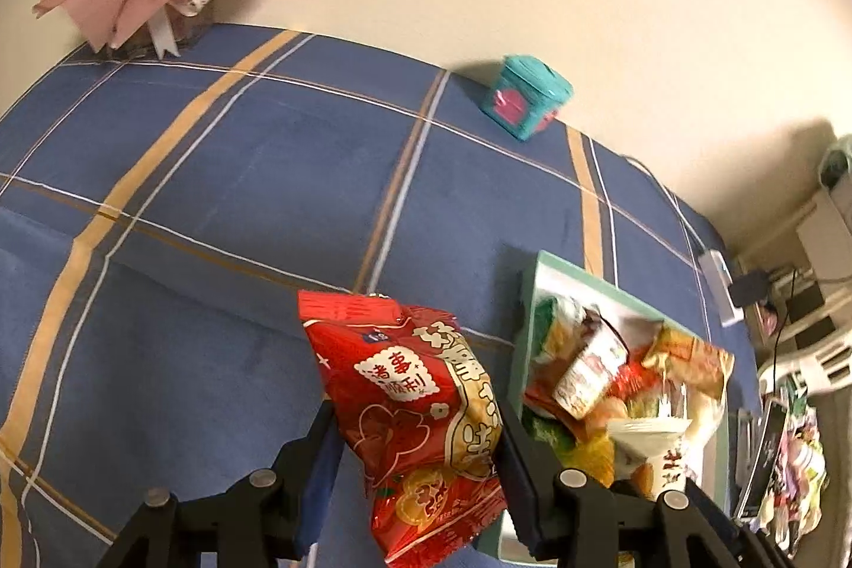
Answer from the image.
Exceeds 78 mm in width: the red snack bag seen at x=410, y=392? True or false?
false
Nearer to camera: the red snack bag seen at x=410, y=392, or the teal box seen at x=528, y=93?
red snack bag
